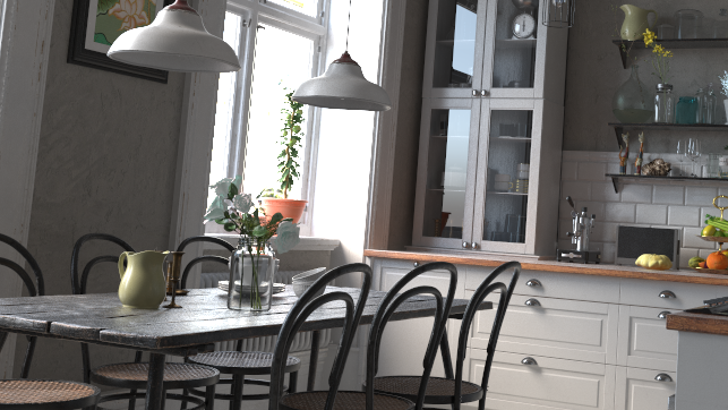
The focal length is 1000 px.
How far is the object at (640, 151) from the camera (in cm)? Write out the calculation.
Edge pixels: (642, 132), (637, 175)
Actual size ≈ 25.3 cm
Size in the image = √((642 − 637)² + (175 − 132)²) = 43 px
Distance = focal length × actual size / size in the image = 1000 × 25.3 / 43 = 588.4 cm
